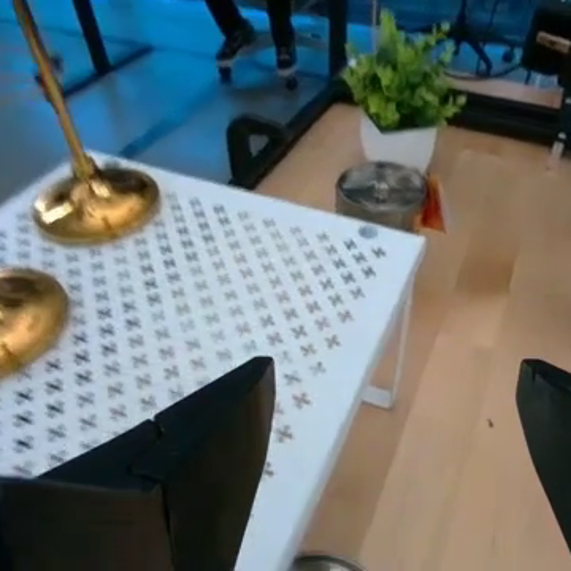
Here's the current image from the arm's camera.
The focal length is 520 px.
(1) need to line up on the gold candle stick holder seen at (100, 203), how much each way
Solution: The move is 14.4 cm to the left and 0.6 cm up.
(2) With 30 cm more along my pointing direction, would I still be short of the gold candle stick holder seen at (100, 203)? Return a boolean.
Solution: false
